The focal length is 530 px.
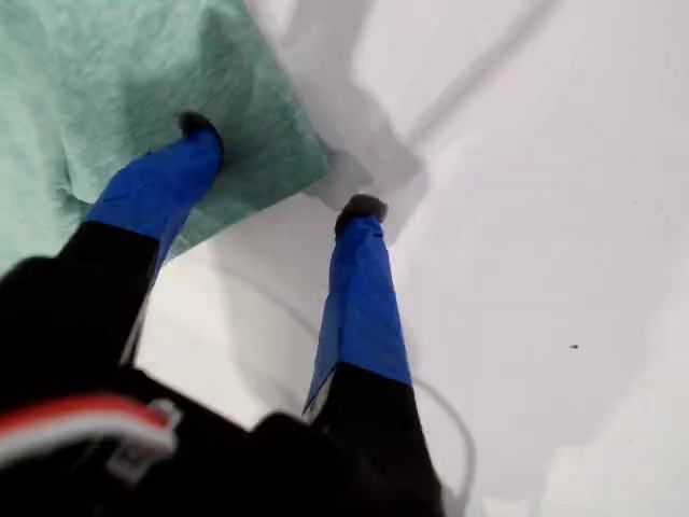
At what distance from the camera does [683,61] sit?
0.545 ft

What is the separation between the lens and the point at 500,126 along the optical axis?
0.623 ft

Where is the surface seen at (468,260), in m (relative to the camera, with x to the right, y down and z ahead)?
(0.054, 0.001, 0.222)

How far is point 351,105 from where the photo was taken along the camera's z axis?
0.649ft

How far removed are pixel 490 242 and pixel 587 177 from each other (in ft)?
0.14

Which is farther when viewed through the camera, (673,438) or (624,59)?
(673,438)

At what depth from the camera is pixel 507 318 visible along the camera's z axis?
233 millimetres

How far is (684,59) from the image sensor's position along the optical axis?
6.53 inches

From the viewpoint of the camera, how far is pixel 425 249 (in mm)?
228

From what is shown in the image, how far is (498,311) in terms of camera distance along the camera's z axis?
0.23m

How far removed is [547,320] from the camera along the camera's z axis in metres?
0.23

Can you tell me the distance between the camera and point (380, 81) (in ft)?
0.63

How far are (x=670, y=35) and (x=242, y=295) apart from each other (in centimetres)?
20.4

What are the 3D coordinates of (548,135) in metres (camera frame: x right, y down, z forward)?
(0.073, -0.044, 0.188)

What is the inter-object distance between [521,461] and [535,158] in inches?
6.66

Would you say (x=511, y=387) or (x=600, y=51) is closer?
(x=600, y=51)

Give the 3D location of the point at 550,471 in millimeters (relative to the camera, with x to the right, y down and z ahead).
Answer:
(109, 111, 278)

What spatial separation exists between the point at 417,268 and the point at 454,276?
17mm

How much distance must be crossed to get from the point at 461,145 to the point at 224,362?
181mm

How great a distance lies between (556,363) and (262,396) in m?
0.16

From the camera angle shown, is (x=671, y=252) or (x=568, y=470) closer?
(x=671, y=252)
